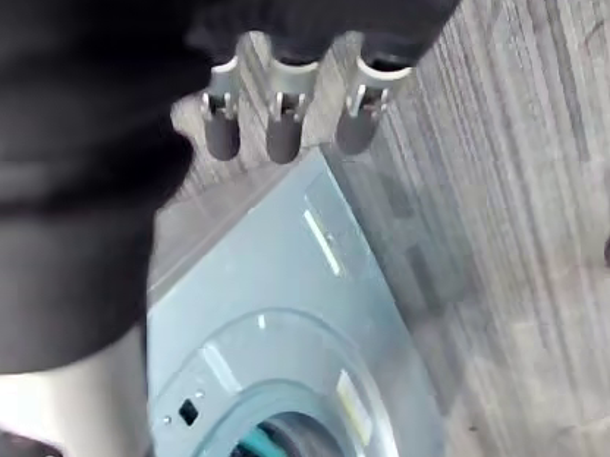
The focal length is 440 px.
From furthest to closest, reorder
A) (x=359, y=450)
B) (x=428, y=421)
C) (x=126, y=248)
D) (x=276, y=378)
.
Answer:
(x=428, y=421), (x=359, y=450), (x=276, y=378), (x=126, y=248)

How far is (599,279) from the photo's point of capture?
62.2cm

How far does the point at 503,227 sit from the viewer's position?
2.070 ft

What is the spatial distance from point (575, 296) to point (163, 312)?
579mm

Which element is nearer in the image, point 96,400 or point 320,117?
point 96,400

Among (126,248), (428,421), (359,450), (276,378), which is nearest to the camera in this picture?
(126,248)

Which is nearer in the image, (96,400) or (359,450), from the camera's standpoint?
(96,400)

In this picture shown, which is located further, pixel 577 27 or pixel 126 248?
pixel 577 27

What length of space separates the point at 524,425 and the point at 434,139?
56.1cm

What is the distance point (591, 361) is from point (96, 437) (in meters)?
0.801

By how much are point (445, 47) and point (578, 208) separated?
269mm

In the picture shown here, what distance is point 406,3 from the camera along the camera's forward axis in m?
0.071

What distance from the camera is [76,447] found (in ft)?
0.210

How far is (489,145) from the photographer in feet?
1.895

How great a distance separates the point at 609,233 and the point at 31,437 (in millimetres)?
676

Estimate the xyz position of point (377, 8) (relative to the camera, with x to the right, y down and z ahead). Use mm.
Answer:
(12, -36, 70)

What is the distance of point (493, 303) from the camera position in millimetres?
707

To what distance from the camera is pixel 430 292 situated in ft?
2.426

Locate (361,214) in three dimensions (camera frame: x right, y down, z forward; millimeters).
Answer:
(89, -22, 709)

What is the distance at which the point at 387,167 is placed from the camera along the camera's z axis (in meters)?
0.647

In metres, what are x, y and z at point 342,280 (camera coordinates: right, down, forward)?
(0.046, 0.065, 0.564)

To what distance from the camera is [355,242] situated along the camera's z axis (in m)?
0.623

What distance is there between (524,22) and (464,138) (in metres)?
0.150
